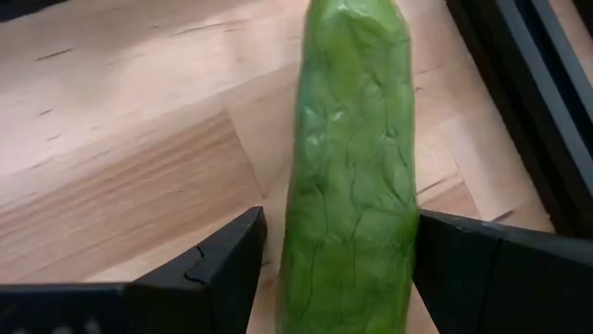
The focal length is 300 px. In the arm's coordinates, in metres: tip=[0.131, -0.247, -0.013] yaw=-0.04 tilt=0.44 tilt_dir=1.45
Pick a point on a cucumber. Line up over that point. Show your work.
Cucumber: pixel (347, 167)
Going straight down, the gripper lands at: (330, 217)
Error right in the picture ≈ 0.000 m
Error up in the picture ≈ 0.016 m
Picture right, in the arm's axes = (cos(yaw), sin(yaw)) = (cos(-0.04), sin(-0.04)) = (0.999, -0.040)
Picture up, in the arm's axes = (-sin(yaw), cos(yaw)) = (0.040, 0.999)
Move = error right * picture right + error up * picture up = 0.000 * (0.999, -0.040) + 0.016 * (0.040, 0.999) = (0.001, 0.016) m
Goal = tip + move = (0.131, -0.247) + (0.001, 0.016) = (0.132, -0.231) m
Length of the move = sqrt(0.001^2 + 0.016^2) = 0.016 m
Lined up to begin with (within 0.02 m)? 0.016 < 0.02, so yes
